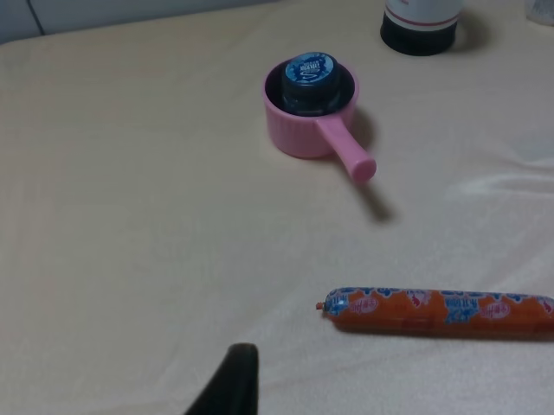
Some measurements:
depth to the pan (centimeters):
46.3
